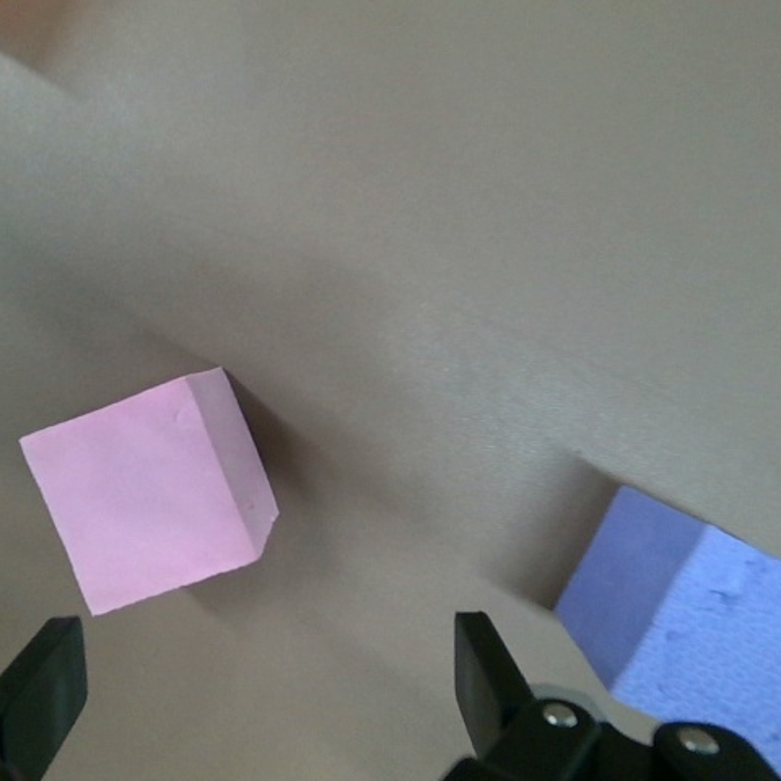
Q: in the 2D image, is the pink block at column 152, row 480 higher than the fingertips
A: yes
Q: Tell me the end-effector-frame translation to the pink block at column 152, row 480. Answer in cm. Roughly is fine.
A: left: 4 centimeters, up: 3 centimeters, forward: 4 centimeters
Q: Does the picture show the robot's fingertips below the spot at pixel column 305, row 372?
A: yes
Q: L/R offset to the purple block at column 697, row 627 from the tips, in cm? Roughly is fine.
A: right: 13 centimeters
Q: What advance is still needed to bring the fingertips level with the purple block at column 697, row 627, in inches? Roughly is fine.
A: 1 inch
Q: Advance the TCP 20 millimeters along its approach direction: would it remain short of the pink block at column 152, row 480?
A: yes
